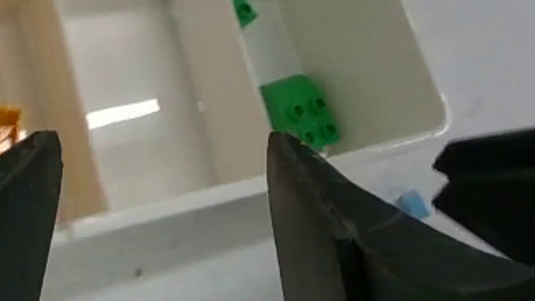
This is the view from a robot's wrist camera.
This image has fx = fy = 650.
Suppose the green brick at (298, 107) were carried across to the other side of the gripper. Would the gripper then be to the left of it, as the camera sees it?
no
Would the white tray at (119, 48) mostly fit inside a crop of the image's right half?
no
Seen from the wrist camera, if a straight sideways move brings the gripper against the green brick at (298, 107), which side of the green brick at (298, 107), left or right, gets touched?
left
